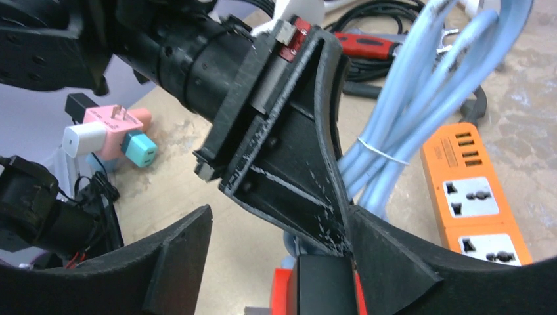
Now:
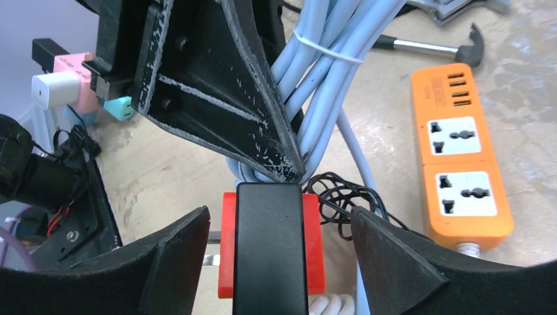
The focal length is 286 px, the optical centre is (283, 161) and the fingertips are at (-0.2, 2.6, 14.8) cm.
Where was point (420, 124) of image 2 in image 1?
[435, 185]
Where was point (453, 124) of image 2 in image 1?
[468, 185]
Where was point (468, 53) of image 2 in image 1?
[472, 106]
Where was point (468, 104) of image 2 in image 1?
[479, 163]
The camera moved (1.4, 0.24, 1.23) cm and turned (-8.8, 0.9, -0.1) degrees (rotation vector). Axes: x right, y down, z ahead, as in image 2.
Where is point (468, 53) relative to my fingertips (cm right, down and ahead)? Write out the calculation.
Match in image 1: (472, 106)
Lens distortion: small
Corrected for the turn = (472, 106) rotated by (8.8, -0.9, 0.1) degrees = (474, 60)
Parallax in y = 60 − 53 = 7 px, too small to triangulate
Depth ≈ 27.3 cm
Right of the camera ≈ 17.9 cm
Down from the camera ≈ -10.5 cm
From the fingertips = (right, down, depth) − fingertips = (17.9, -10.5, 27.3) − (-0.2, 2.6, 14.8) = (18.1, -13.1, 12.5) cm
Between the fingers? no
